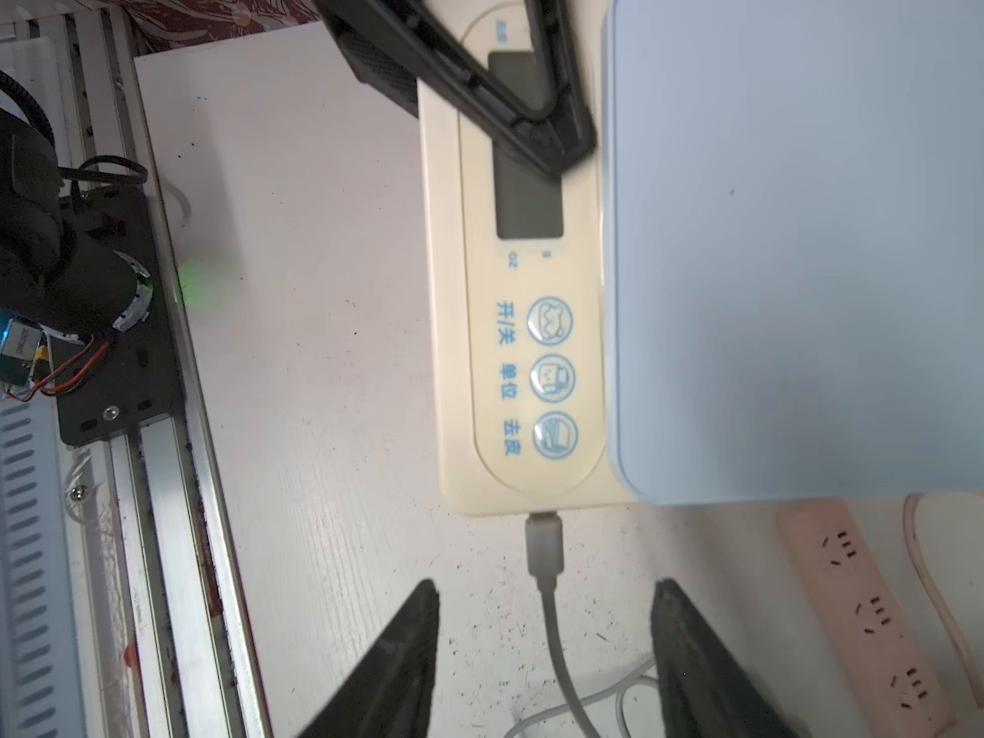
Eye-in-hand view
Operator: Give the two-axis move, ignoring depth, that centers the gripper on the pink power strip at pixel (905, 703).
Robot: 232 mm right, 214 mm down.
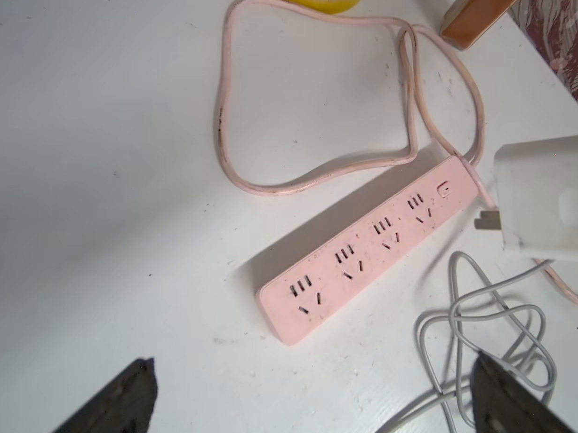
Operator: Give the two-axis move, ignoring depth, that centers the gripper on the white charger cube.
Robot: 120 mm right, 13 mm up.
